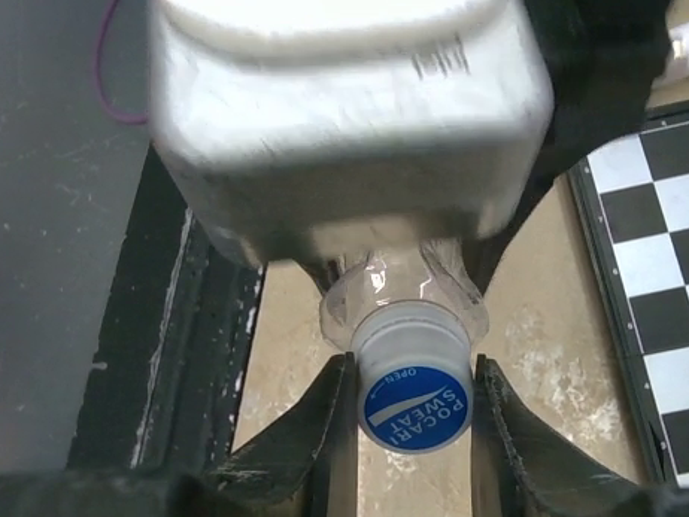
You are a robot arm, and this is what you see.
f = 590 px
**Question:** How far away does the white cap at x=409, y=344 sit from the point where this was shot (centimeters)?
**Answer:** 14.0 cm from the camera.

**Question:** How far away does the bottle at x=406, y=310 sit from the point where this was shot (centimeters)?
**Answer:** 15.2 cm from the camera.

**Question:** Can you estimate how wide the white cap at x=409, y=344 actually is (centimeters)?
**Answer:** Something like 2.7 cm.

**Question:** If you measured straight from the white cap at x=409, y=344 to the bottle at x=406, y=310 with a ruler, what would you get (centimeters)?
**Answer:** ~1.5 cm

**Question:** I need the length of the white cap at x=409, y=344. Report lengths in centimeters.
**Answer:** It comes to about 3.9 cm.

